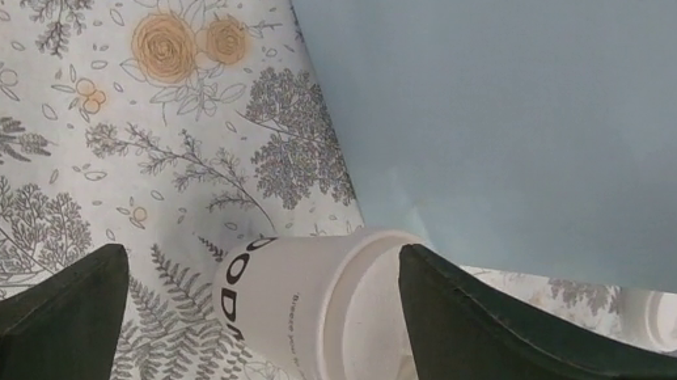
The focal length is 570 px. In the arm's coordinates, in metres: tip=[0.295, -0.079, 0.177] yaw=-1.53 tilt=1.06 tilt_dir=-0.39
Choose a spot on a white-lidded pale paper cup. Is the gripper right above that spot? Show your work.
White-lidded pale paper cup: pixel (307, 300)
Going straight down, the gripper lands at: (71, 222)
Gap right in the image ≈ 0.073 m
Gap up in the image ≈ -0.032 m
Image right, in the arm's axes = (cos(yaw), sin(yaw)) = (cos(-1.53), sin(-1.53)) = (0.041, -0.999)
Image up, in the arm's axes = (-sin(yaw), cos(yaw)) = (0.999, 0.041)
Move = gap right × image right + gap up × image up = 0.073 × (0.041, -0.999) + (-0.032) × (0.999, 0.041) = (-0.029, -0.074) m
Goal = tip + move = (0.295, -0.079) + (-0.029, -0.074) = (0.266, -0.153) m
Length of the move = √((-0.029)² + (-0.074)²) = 0.079 m
Lined up (within 0.02 m)? 0.079 ≥ 0.02, so no
